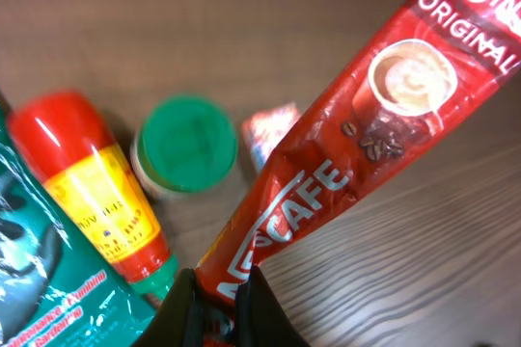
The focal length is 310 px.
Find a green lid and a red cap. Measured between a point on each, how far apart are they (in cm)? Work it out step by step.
Green lid: pixel (188, 139), depth ≈ 21.0 cm
Red cap: pixel (58, 129), depth ≈ 20.1 cm
Difference in the image plane ≈ 8.4 cm
Depth difference = 21.0 − 20.1 = 0.9 cm
Total distance = √(difference in the image plane² + depth difference²) = √(8.4² + 0.9²) = 8.4 cm
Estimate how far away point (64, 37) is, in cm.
27.2
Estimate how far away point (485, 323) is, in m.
0.416
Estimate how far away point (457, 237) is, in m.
0.422
